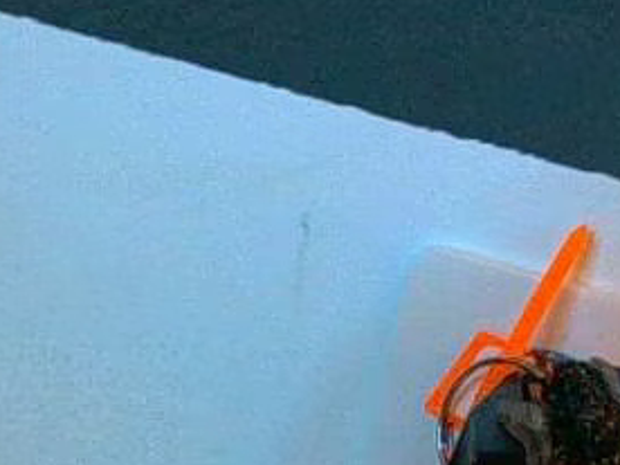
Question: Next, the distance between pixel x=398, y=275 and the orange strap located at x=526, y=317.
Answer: 2.0 cm

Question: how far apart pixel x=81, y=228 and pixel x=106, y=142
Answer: 1.4 cm

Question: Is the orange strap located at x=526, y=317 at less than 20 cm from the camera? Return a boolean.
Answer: true

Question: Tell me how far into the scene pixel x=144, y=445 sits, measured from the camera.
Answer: 14.8 cm

